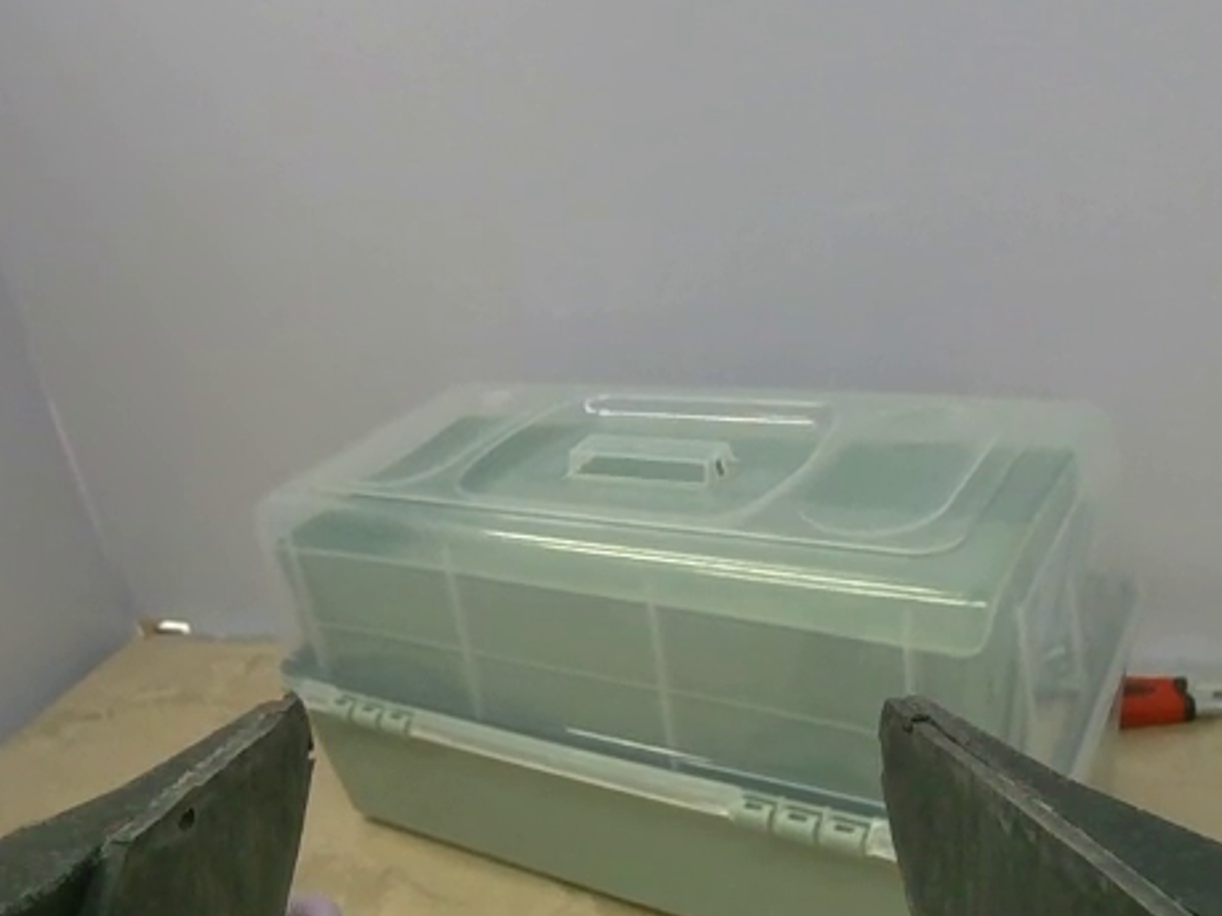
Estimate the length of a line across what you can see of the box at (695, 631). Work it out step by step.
Real size ≈ 26.1 cm
Edges: (688, 914), (701, 395)
Size in the image = √((701 − 688)² + (914 − 395)²) = 519 px
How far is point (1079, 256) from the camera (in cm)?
62.8
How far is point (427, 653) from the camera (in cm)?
57.3
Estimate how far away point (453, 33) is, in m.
0.693
